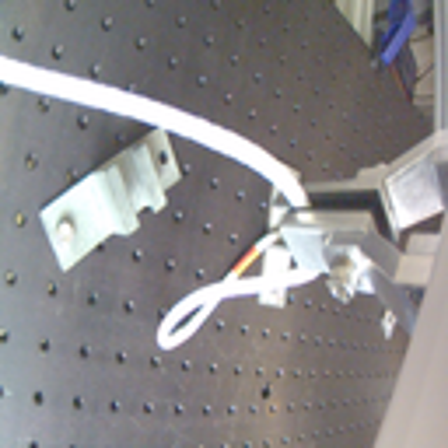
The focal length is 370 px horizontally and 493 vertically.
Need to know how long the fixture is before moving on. It measures roughly 8.7 cm.
